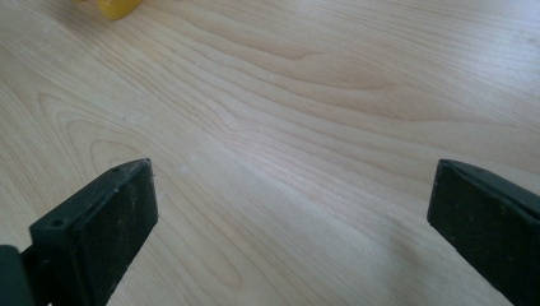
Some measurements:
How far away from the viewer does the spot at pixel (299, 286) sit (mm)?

113mm

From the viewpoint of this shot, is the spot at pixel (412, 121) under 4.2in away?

no

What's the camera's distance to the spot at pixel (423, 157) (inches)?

5.2in

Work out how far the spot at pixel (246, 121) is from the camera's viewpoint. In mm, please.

158mm

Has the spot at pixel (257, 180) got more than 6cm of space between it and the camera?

yes

